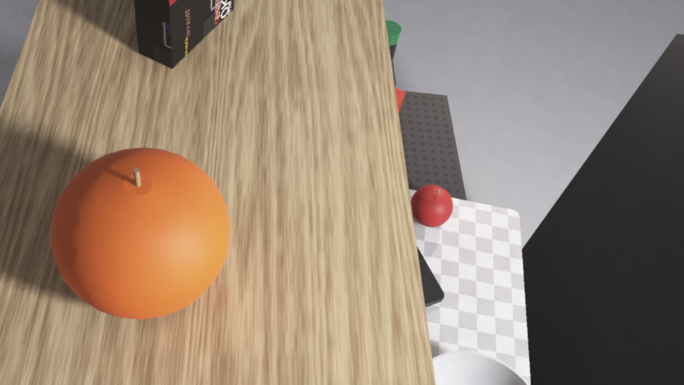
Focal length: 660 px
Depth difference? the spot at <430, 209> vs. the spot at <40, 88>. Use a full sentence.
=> The extra depth of the spot at <430, 209> over the spot at <40, 88> is 19.7 inches.
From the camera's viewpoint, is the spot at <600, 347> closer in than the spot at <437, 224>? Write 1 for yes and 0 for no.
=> 0
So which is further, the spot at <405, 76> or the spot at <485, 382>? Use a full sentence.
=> Between the spot at <405, 76> and the spot at <485, 382>, the greater distance from the camera belongs to the spot at <405, 76>.
